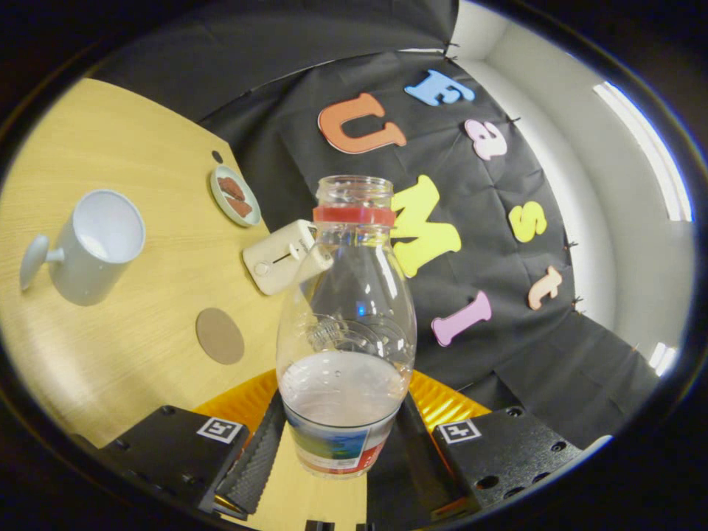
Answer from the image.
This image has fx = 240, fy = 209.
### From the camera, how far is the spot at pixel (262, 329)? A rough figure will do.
About 15 inches

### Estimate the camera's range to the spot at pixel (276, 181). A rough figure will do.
About 29 inches

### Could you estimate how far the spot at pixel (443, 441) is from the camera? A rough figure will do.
About 2 inches

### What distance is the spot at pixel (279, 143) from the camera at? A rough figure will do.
About 29 inches

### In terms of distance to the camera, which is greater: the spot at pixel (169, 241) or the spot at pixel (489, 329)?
The spot at pixel (489, 329)

